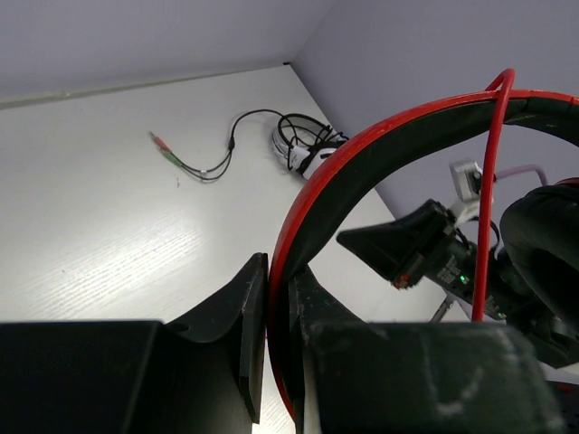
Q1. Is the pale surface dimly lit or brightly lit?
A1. Brightly lit, with a soft glare

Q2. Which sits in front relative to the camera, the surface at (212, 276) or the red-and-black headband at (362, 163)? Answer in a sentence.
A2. Between the surface at (212, 276) and the red-and-black headband at (362, 163), the one more in the foreground is the red-and-black headband at (362, 163).

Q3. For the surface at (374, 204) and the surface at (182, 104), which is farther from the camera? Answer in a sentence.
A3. Of the surface at (374, 204) and the surface at (182, 104), the one sitting further away is the surface at (374, 204).

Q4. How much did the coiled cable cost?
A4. Can't tell from the photo

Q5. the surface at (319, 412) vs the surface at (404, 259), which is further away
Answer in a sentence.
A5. Between the surface at (319, 412) and the surface at (404, 259), the object deeper in the scene is the surface at (404, 259).

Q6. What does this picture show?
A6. A close-up of what looks like a red-and-black headset in front of dark gripper fingers, with a coiled cable on a pale tabletop and a black device with a grey part at the right.

